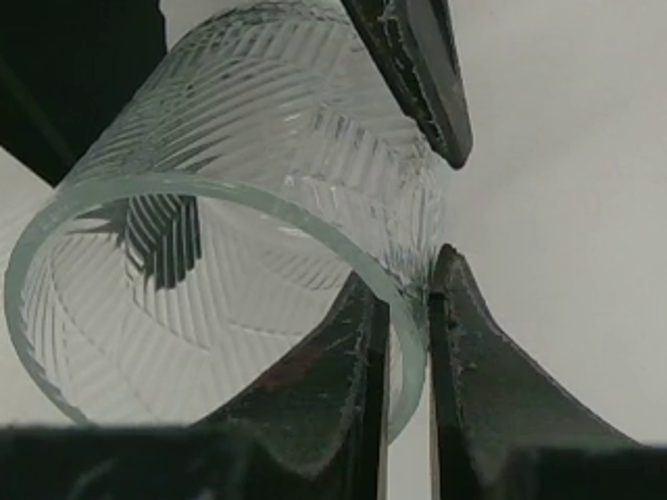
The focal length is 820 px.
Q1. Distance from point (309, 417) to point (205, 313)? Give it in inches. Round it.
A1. Around 4 in, point to point.

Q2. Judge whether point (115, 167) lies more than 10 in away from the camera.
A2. No.

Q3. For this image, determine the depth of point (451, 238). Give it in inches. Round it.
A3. I'd estimate 14 in.

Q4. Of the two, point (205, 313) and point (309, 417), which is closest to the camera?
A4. It looks like point (309, 417) is nearer.

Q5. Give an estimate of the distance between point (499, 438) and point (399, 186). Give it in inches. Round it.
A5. Close to 3 in.

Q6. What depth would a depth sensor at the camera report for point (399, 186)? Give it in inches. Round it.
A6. Roughly 6 in from the viewpoint.

